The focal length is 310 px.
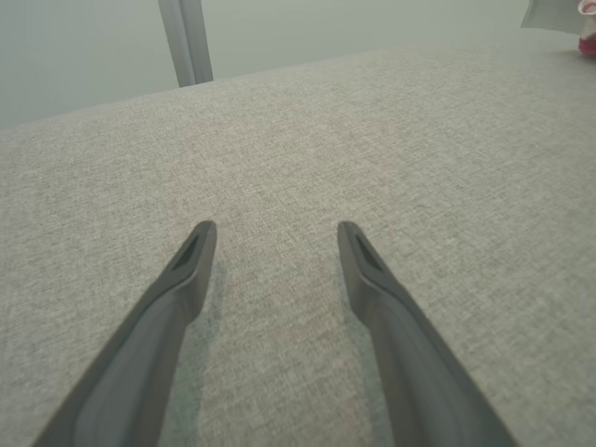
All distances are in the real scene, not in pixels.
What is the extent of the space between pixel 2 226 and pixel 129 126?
9.9cm

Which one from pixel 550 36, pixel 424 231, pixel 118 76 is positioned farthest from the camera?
pixel 118 76

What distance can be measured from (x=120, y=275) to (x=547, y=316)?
14.7 cm

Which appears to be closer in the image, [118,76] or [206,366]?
[206,366]

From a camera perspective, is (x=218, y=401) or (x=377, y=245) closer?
(x=218, y=401)

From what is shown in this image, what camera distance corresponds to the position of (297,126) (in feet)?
0.610

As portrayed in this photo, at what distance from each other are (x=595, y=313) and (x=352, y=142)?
0.400 ft

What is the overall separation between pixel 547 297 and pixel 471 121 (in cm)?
12.3

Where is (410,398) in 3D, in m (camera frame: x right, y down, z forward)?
(0.021, 0.033, 0.060)

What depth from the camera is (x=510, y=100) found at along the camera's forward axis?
8.60 inches

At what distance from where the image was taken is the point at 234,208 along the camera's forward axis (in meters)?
0.133

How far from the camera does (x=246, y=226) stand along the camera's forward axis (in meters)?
0.126

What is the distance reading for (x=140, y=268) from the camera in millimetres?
110

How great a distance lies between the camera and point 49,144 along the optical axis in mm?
178

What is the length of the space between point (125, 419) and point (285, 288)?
0.207 ft

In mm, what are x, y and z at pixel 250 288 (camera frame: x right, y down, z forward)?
(-17, 23, 106)

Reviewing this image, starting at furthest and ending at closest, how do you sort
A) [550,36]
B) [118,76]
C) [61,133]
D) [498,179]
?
[118,76], [550,36], [61,133], [498,179]

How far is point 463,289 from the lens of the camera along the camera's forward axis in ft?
0.359

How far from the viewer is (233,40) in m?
0.547

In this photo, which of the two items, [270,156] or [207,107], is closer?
[270,156]

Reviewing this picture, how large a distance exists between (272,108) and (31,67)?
46.8cm

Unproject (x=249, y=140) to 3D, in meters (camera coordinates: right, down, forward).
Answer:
(-0.028, -0.049, 0.174)

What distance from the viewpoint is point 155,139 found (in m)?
0.178
